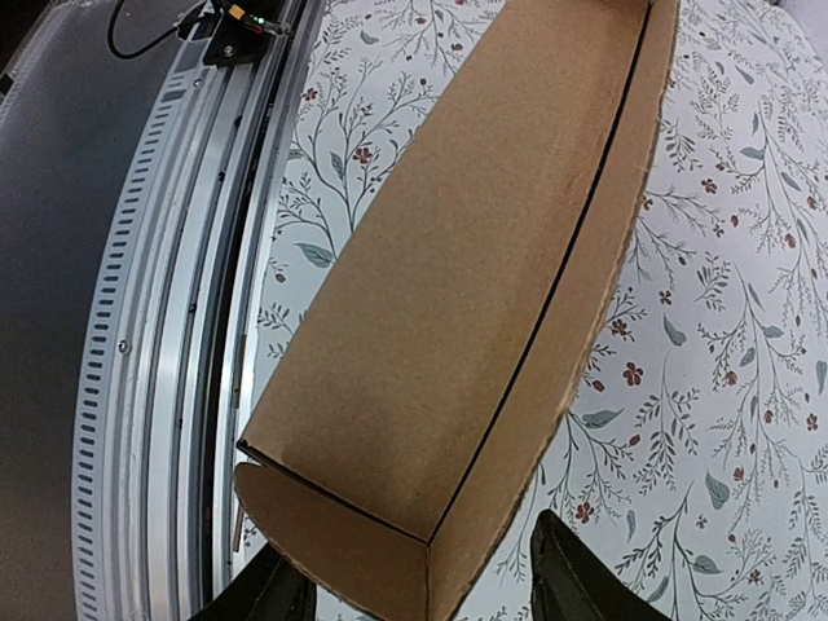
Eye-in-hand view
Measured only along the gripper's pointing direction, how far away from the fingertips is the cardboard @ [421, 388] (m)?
0.038 m
